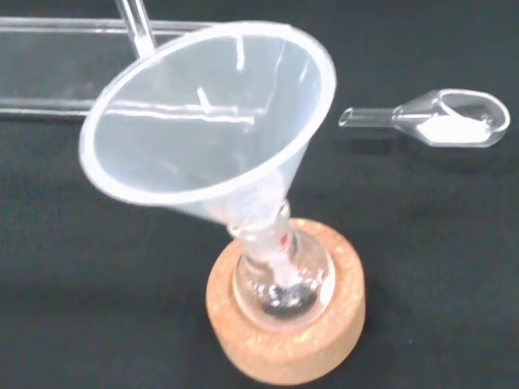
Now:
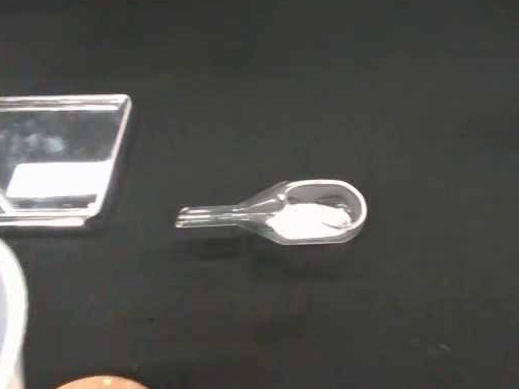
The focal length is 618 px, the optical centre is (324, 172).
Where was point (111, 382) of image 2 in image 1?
[304, 223]
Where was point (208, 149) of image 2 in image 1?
[361, 72]
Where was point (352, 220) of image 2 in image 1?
[495, 130]
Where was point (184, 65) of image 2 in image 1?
[335, 7]
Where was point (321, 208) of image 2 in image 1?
[466, 119]
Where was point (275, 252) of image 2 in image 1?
[424, 154]
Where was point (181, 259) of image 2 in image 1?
[342, 152]
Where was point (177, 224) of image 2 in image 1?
[340, 123]
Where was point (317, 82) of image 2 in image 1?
[455, 24]
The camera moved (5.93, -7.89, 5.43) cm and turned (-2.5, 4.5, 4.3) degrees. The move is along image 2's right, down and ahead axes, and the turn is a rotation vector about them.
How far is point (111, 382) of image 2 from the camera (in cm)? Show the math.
In image 1: (304, 223)
Lens distortion: small
With the camera's turn undone = (304, 223) rotated by (2.5, -4.5, -4.3) degrees = (258, 199)
Parallax in y = 199 - 382 = -183 px
Pixels from centre = 199 - 172 = 27 px
Depth = (focal length * move down - pixels from centre * move ahead) / parallax = (618 * (-7.89) - 27 * 5.43) / (-183) = (-4876.02 - 146.61) / (-183) = -5022.63 / (-183) = 27.4 cm
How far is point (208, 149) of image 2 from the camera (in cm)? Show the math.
In image 1: (361, 72)
Lens distortion: small
With the camera's turn undone = (361, 72) rotated by (2.5, -4.5, -4.3) degrees = (304, 44)
Parallax in y = 44 - 149 = -105 px
Pixels from centre = 44 - 172 = -128 px
Depth = (focal length * move down - pixels from centre * move ahead) / parallax = (618 * (-7.89) - (-128) * 5.43) / (-105) = (-4876.02 - (-695.04)) / (-105) = -4180.98 / (-105) = 39.8 cm
